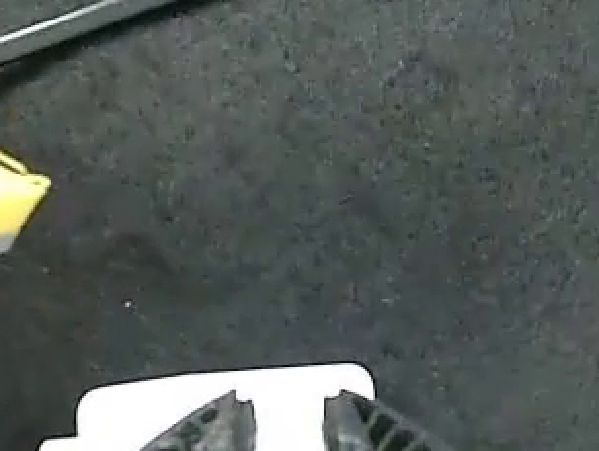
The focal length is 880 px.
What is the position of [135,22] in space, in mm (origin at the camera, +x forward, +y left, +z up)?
(183, 32, 40)

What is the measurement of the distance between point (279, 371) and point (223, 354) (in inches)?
0.84

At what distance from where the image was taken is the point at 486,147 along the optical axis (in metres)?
0.180

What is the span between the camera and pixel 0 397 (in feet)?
0.534

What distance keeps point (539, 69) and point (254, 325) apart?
0.261 ft

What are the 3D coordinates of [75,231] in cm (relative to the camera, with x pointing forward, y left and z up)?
(17.1, 4.2, -0.1)

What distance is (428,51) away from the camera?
185 millimetres

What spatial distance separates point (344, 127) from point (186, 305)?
1.87 inches

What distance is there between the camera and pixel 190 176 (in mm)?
176

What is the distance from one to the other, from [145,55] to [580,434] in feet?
0.371

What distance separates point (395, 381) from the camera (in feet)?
0.547

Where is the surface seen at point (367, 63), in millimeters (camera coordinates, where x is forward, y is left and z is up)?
(184, -14, 33)

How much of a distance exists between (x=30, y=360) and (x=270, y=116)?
2.58 inches

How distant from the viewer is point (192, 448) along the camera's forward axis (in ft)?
0.385

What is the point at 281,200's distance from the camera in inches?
6.90

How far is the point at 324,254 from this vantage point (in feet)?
0.567

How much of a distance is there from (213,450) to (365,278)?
6.5cm

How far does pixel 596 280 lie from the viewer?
0.571 ft

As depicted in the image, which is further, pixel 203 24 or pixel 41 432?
pixel 203 24
